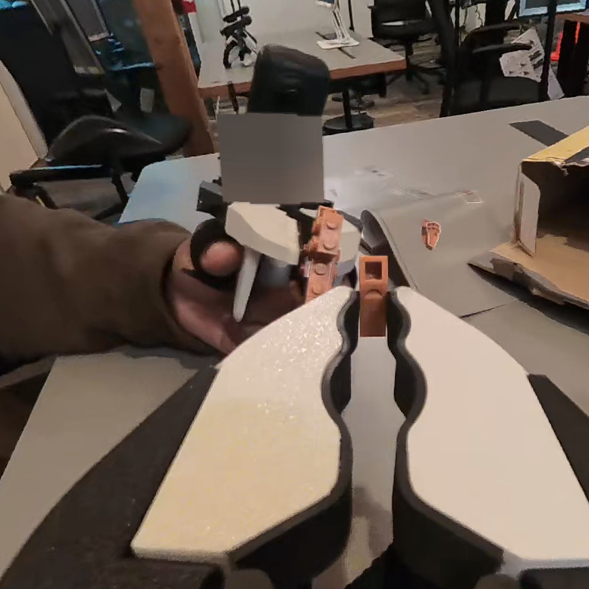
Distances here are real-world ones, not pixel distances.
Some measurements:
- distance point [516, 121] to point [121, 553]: 81.9 cm
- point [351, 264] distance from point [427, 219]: 23.9 cm
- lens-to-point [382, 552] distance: 22.6 cm
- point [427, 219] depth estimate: 43.3 cm
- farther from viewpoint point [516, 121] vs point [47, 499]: Point [516, 121]
